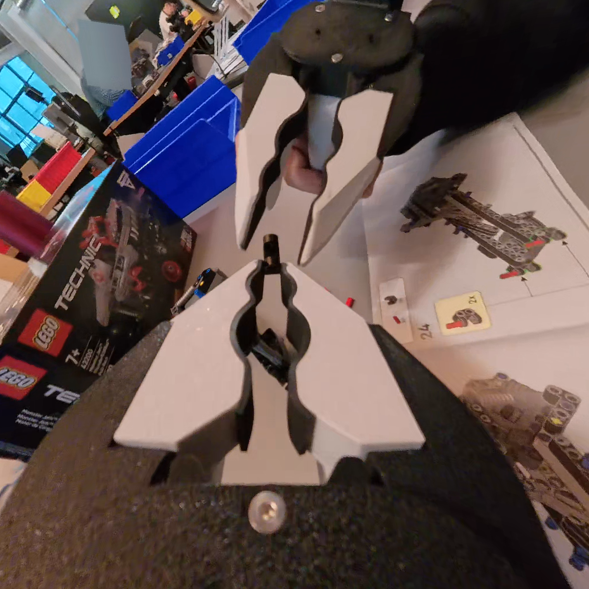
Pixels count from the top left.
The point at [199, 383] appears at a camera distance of 7.5 cm.
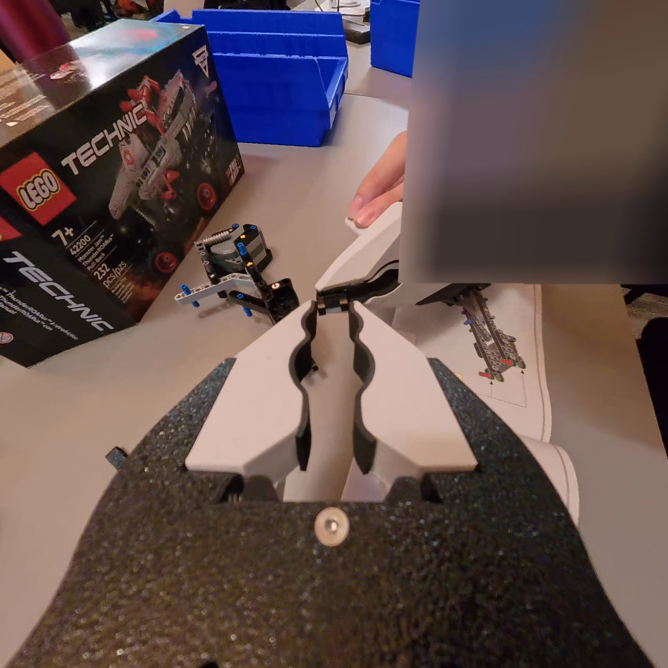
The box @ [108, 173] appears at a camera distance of 20.7 cm.
